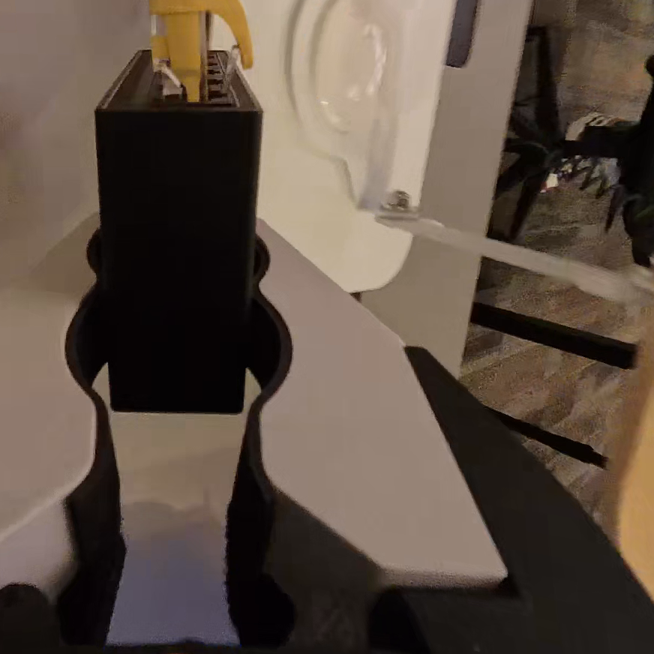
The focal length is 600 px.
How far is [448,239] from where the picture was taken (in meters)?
0.27

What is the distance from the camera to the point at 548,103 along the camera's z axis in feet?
6.27

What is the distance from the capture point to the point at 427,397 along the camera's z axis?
9.2 cm

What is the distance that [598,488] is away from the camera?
4293 millimetres

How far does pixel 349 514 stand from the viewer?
73mm

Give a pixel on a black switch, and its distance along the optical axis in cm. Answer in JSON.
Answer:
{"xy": [173, 186], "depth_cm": 8.4}

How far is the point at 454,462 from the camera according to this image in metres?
0.08

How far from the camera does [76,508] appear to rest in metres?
0.07

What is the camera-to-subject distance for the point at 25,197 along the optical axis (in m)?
0.18
